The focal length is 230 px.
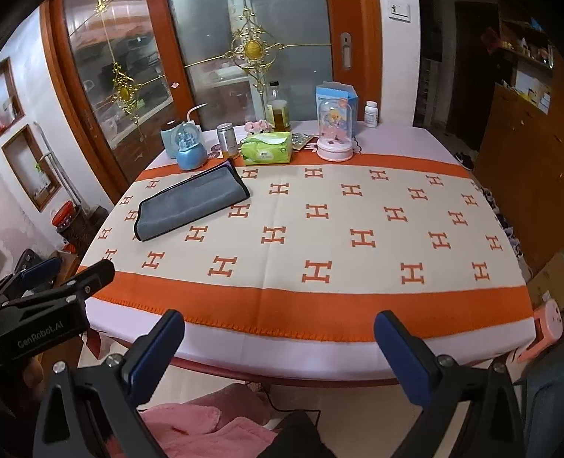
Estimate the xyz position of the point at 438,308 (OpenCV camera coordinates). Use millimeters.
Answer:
(265, 128, 299)

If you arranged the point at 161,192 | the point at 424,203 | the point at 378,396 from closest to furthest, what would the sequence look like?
the point at 424,203
the point at 161,192
the point at 378,396

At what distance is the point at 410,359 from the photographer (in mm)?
74

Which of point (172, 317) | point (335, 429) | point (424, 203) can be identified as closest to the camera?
point (172, 317)

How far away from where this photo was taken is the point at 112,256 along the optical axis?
46.6cm

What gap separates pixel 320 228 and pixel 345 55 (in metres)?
0.72

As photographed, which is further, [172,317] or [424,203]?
[424,203]

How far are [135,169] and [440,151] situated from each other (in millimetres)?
1609

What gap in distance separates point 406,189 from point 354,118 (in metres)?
0.33

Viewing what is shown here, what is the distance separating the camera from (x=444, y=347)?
0.25 m

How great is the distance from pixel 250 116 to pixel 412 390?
105.9cm

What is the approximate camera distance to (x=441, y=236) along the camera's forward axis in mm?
397

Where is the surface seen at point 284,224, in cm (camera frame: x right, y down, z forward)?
(0.6, -0.9, 46.7)

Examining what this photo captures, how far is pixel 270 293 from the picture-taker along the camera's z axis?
36.3 centimetres

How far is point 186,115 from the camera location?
0.88 m

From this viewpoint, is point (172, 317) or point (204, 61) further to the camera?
point (204, 61)

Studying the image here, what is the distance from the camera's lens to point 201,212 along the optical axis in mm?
507

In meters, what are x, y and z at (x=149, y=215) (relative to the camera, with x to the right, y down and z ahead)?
(-0.347, -0.041, 0.526)

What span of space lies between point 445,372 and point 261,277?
344mm

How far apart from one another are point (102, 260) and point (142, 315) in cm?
28.7

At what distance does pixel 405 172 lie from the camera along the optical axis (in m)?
0.56

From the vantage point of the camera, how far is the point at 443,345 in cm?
25.4

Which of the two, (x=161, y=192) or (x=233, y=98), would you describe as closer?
(x=161, y=192)
